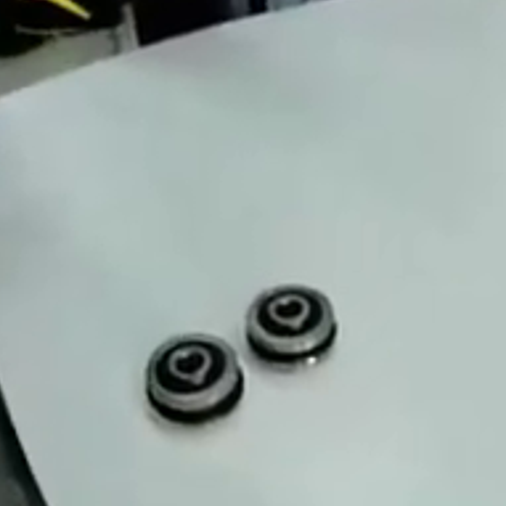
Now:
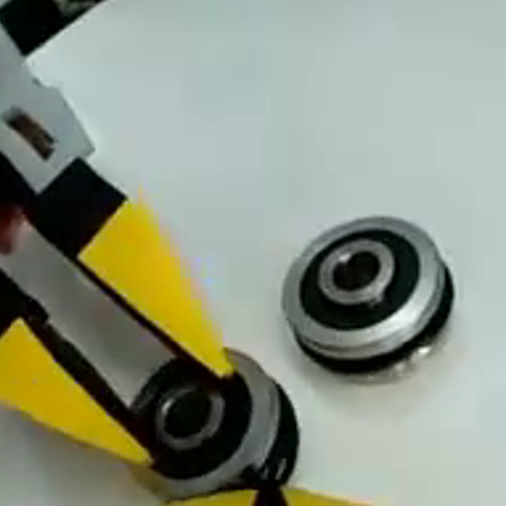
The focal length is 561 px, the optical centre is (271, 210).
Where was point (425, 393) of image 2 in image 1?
[314, 379]
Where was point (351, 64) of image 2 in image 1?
[301, 187]
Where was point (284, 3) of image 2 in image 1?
[262, 123]
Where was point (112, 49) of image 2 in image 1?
[117, 110]
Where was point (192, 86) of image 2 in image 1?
[185, 167]
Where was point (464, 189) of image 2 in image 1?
[355, 283]
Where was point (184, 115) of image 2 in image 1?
[179, 188]
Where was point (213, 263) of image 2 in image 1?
[197, 291]
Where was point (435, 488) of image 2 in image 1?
[314, 424]
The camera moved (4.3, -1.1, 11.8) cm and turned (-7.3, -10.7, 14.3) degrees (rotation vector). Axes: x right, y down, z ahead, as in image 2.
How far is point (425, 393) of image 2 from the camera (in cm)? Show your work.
Same point in image 1: (314, 379)
Lens distortion: too large to triangulate
Estimated depth: about 12.4 cm
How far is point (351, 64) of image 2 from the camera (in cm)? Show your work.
Same point in image 1: (301, 187)
Lens distortion: small
Corrected for the turn = (301, 187) rotated by (7.3, 10.7, -14.3) degrees = (392, 93)
Disparity in x = 392 - 351 = 41 px
Pixels from centre = 392 - 271 = 121 px
Depth = (focal length * move right - pixels from centre * move ahead) / disparity = (561 * 4.3 - 121 * 11.8) / 41 = (2412.3 - 1427.8) / 41 = 984.5 / 41 = 24.0 cm
